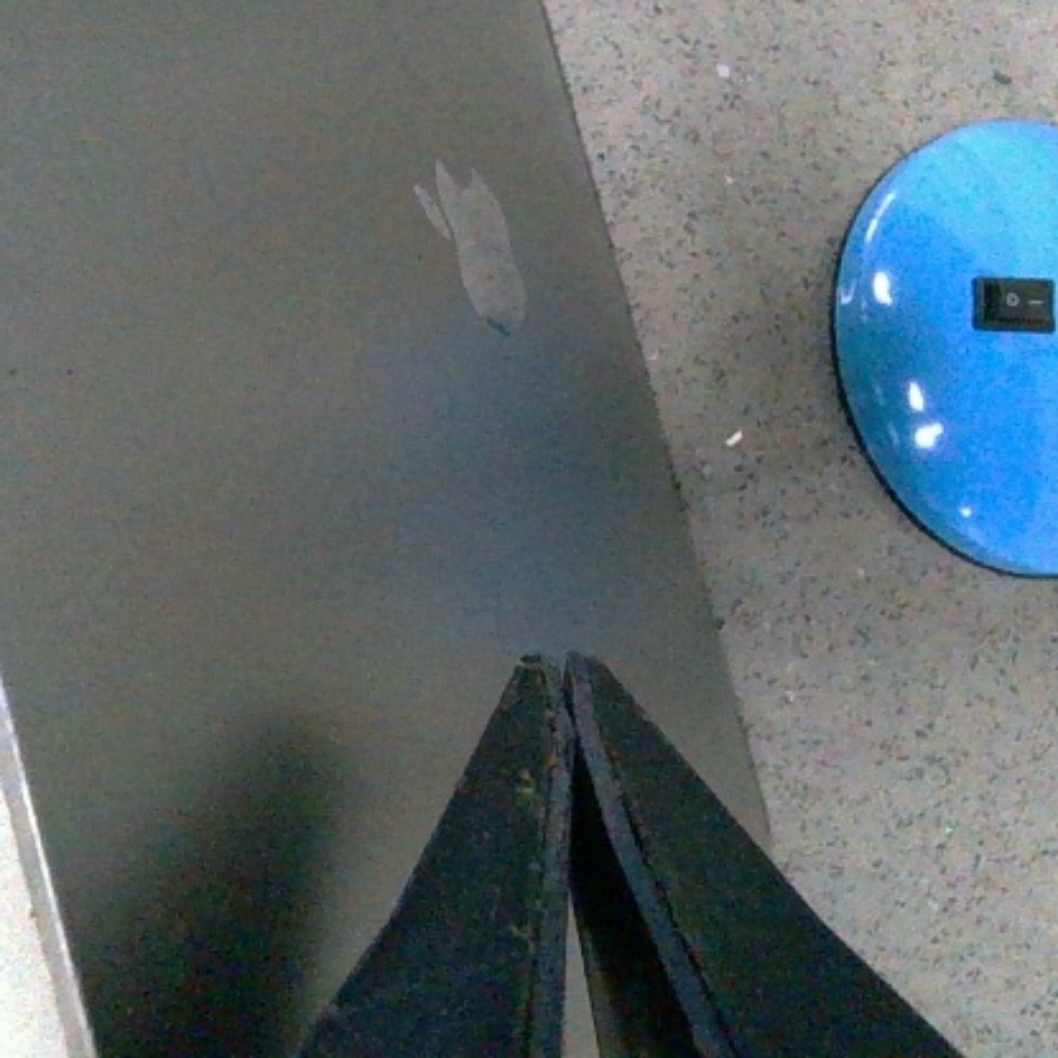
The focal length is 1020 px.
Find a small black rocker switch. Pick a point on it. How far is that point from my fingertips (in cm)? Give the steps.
Where the fingertips would meet: at (529, 689), depth ~ 10.0 cm
Small black rocker switch: at (1015, 304), depth ~ 27.6 cm
Ahead = object depth - fingertip depth = 27.6 - 10.0 = 17.6 cm
Right of the fingertips ~ 14.7 cm
Down from the fingertips ~ -6.5 cm
Total distance = sqrt(ahead**2 + right**2 + down**2) = sqrt(17.6**2 + 14.7**2 + (-6.5)**2) = 23.8 cm
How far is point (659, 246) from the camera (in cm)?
28.5
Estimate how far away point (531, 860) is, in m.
0.070
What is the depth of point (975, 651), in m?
0.298
